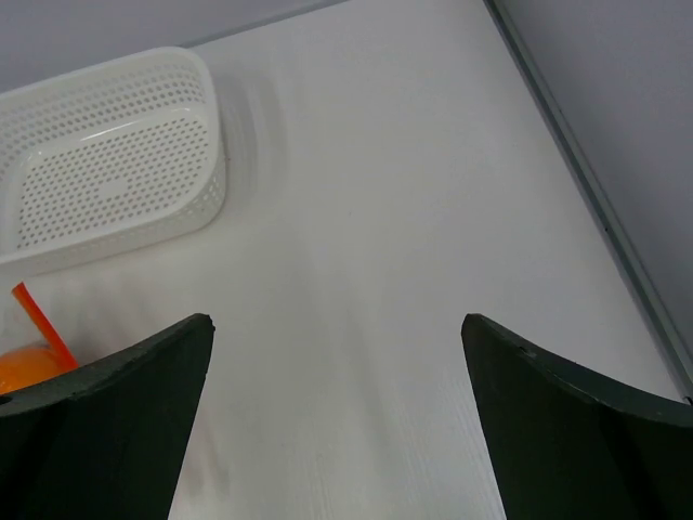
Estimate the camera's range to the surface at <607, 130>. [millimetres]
436 millimetres
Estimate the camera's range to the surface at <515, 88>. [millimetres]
514 millimetres
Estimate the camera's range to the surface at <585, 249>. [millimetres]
433 millimetres
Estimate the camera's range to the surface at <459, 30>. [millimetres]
558 millimetres
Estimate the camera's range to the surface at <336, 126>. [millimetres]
533 millimetres
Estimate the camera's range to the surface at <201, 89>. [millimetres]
530 millimetres
